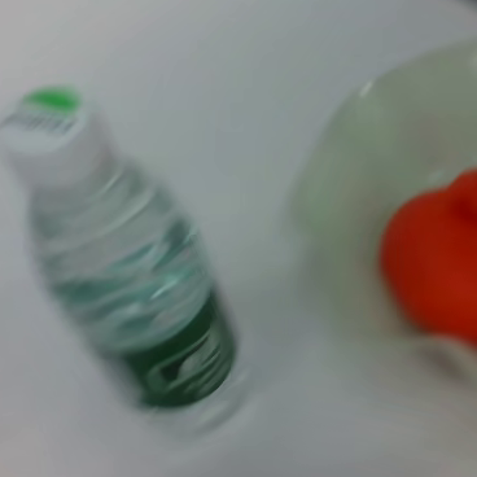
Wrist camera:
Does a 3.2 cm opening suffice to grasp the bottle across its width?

No

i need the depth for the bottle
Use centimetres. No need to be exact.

28

